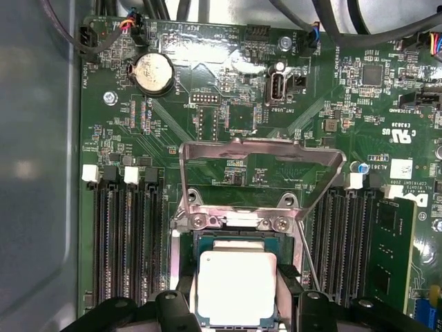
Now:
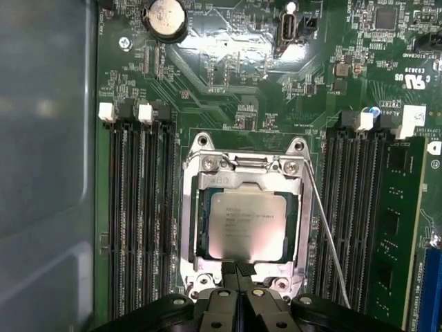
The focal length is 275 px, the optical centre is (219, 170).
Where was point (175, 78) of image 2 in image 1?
[162, 133]
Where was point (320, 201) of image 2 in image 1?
[309, 255]
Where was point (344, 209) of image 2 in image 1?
[334, 263]
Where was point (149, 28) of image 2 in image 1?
[135, 83]
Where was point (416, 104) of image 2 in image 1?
[403, 158]
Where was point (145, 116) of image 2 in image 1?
[131, 179]
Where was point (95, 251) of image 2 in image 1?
[78, 312]
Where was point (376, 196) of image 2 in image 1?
[366, 250]
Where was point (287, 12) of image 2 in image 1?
[276, 72]
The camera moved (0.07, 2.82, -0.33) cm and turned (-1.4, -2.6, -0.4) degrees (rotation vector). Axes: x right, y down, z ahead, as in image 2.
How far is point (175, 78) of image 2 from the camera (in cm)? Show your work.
Same point in image 1: (162, 133)
Lens distortion: small
Without the rotation = (162, 133) rotated by (1.4, 2.6, 0.4) degrees = (175, 126)
Shift in y = 126 - 78 = 48 px
Pixels from centre = 126 - 170 = -44 px
Depth = (focal length · move down - pixels from centre · move ahead) / shift = (275 · 2.82 - (-44) · (-0.33)) / 48 = (775.5 - 14.52) / 48 = 760.98 / 48 = 15.9 cm
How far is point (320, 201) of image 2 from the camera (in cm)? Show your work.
Same point in image 1: (309, 255)
Lens distortion: small
Without the rotation = (309, 255) rotated by (1.4, 2.6, 0.4) degrees = (322, 250)
Shift in y = 250 - 201 = 49 px
Pixels from centre = 250 - 170 = 80 px
Depth = (focal length · move down - pixels from centre · move ahead) / shift = (275 · 2.82 - 80 · (-0.33)) / 49 = (775.5 - (-26.4)) / 49 = 801.9 / 49 = 16.4 cm
